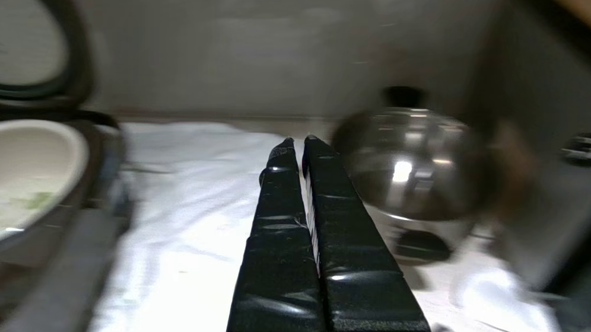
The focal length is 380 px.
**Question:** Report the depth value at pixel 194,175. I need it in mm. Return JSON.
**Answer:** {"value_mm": 649}

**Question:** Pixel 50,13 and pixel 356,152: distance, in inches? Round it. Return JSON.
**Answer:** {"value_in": 19}

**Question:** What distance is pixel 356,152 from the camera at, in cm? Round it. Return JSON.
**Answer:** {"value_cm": 65}

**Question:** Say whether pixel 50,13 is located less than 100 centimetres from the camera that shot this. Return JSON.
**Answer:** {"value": true}

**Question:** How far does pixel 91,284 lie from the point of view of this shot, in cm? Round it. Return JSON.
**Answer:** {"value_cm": 45}

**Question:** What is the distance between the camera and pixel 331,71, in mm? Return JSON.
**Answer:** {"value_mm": 703}

